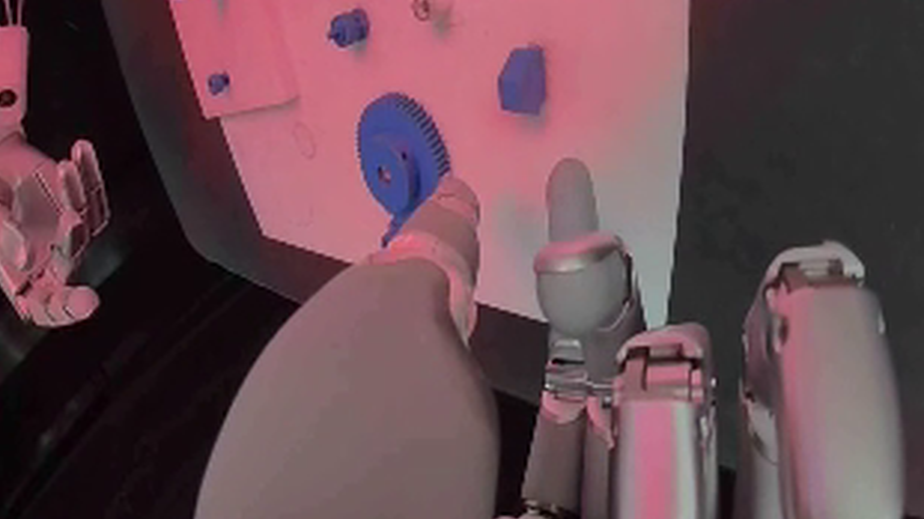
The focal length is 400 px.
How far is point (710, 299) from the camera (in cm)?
17.4
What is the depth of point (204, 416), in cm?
68.5
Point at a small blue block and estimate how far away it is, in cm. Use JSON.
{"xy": [520, 82], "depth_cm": 14.0}
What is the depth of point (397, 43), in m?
0.184
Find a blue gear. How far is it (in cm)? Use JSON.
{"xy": [400, 153], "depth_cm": 19.9}
